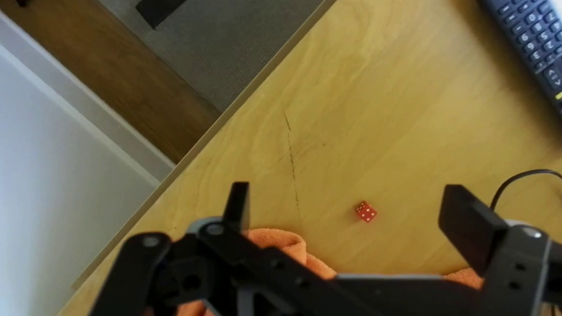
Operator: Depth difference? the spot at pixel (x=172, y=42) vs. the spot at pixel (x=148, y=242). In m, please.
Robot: Just about 0.986 m.
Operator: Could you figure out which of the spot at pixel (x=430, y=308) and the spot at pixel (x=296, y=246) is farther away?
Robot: The spot at pixel (x=296, y=246) is more distant.
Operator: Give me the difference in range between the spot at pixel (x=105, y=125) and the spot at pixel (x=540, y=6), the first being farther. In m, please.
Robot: 0.682 m farther.
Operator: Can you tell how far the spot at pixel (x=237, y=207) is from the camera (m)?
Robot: 0.131 m, roughly.
